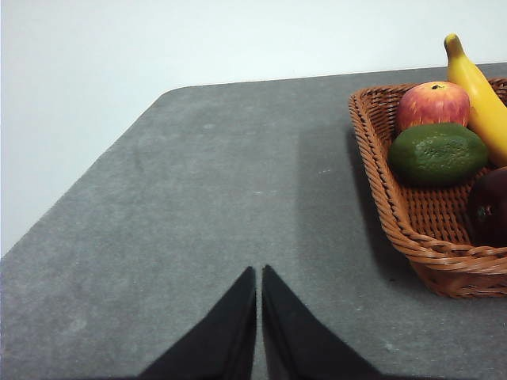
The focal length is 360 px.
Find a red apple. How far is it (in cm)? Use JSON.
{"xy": [432, 103], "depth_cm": 37.0}
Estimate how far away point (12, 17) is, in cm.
71.8
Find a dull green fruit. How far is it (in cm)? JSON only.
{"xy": [437, 153], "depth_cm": 32.9}
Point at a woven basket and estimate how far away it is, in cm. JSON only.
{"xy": [420, 248], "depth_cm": 22.4}
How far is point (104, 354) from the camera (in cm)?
26.0
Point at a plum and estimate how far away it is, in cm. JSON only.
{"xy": [491, 207], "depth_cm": 26.8}
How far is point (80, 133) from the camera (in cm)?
83.7
